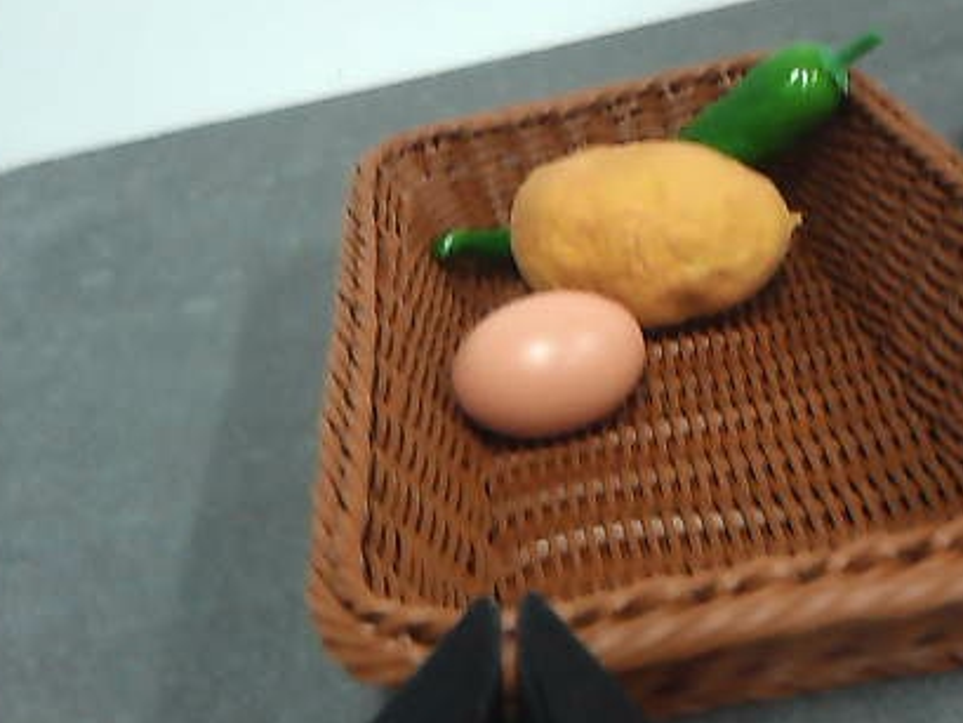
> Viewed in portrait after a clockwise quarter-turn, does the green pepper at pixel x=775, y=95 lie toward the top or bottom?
Bottom.
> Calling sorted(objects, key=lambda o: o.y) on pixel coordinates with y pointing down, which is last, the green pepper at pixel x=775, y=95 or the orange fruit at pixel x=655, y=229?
The orange fruit.
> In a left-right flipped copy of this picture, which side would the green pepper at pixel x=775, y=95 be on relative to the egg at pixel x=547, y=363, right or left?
Left.
